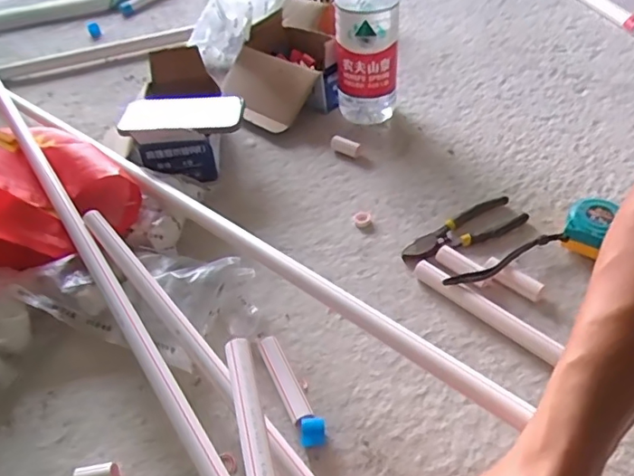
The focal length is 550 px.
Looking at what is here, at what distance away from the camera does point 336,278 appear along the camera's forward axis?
0.616 m

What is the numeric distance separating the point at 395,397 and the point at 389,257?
0.180 m

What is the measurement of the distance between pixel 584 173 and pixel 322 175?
342 millimetres

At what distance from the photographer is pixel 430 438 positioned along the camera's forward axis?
47.5cm

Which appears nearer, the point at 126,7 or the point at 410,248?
the point at 410,248

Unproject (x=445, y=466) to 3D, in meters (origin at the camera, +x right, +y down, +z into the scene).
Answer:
(0.107, 0.191, 0.457)

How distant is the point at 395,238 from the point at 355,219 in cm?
5.5

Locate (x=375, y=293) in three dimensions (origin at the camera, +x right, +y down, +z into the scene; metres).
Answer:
(0.064, 0.060, 0.594)

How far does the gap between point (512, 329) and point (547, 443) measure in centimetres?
24.9

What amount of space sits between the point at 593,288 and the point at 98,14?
47.46 inches

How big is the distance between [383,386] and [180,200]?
1.003 feet

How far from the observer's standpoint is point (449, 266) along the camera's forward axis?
0.606 meters

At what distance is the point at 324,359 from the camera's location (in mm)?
541

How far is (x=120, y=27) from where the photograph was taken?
1.184 metres

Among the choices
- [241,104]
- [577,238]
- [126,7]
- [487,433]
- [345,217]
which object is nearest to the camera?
[487,433]

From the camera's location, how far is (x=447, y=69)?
0.935 m

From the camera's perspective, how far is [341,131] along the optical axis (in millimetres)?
806

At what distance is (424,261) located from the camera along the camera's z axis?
594 mm

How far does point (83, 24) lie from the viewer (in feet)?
3.886

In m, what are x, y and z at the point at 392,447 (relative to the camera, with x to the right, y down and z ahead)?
(0.065, 0.181, 0.471)

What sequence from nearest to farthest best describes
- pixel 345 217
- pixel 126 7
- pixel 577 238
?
pixel 577 238 < pixel 345 217 < pixel 126 7

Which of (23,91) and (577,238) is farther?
(23,91)

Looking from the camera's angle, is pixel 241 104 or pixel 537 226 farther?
pixel 241 104
